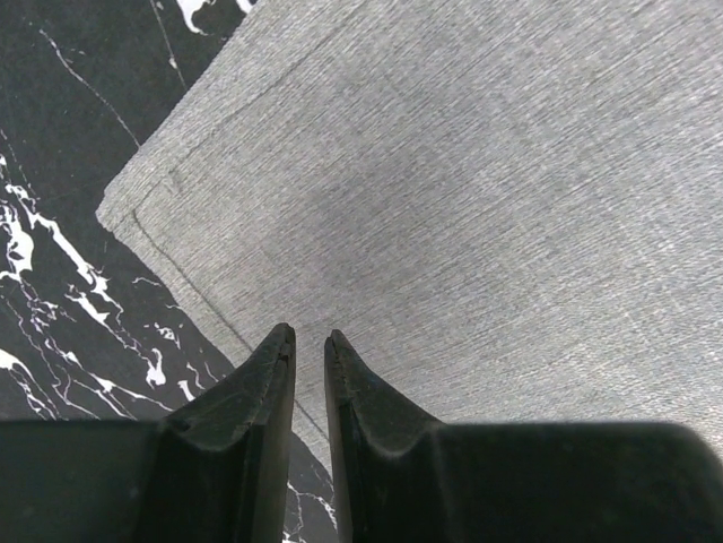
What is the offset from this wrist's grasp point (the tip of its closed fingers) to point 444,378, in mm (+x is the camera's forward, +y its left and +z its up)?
(16, -44, -16)

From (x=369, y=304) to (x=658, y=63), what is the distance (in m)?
0.097

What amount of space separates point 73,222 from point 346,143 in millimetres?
116

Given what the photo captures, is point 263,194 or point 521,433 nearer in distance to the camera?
point 521,433

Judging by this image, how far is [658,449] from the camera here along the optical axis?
0.113ft

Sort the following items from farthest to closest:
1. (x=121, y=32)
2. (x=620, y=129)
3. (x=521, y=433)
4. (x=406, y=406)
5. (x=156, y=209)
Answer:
(x=156, y=209), (x=121, y=32), (x=620, y=129), (x=406, y=406), (x=521, y=433)

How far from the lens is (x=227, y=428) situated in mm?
71

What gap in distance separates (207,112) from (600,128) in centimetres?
10.7

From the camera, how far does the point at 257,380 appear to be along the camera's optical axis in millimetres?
96

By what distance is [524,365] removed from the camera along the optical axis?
0.154m

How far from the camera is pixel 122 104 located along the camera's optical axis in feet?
0.496

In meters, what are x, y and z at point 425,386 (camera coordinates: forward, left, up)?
(0.169, -0.021, -0.039)

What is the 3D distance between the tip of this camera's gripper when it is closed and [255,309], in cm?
3.4

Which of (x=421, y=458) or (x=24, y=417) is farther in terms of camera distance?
(x=24, y=417)

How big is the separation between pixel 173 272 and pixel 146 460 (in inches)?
6.11

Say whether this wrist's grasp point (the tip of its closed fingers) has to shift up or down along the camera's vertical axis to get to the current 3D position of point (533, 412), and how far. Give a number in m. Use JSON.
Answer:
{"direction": "down", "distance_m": 0.026}

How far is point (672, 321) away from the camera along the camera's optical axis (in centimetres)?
13.7

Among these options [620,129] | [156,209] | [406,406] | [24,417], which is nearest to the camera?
[406,406]

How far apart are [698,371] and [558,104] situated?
83mm

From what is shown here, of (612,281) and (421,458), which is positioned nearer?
(421,458)

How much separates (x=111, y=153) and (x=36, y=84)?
3.4 cm

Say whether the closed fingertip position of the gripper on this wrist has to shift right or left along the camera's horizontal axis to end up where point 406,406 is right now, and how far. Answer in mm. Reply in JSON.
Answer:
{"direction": "right", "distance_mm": 24}

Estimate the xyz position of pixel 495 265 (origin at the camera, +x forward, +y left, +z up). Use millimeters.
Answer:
(143, -38, 2)

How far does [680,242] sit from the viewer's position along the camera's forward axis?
128mm

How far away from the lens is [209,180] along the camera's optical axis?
0.508 feet

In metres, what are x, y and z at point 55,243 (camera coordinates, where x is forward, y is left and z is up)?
(0.187, 0.124, 0.011)

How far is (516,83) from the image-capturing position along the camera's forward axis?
0.121 metres
